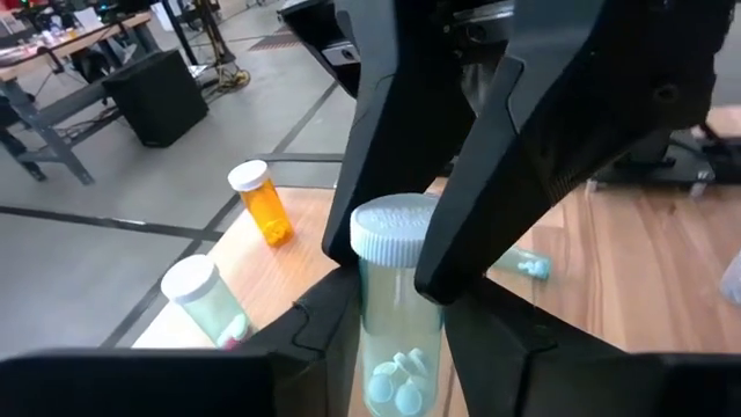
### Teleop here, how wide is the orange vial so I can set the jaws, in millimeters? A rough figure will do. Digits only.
22

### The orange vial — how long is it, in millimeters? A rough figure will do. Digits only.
65

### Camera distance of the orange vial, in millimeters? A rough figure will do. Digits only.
247

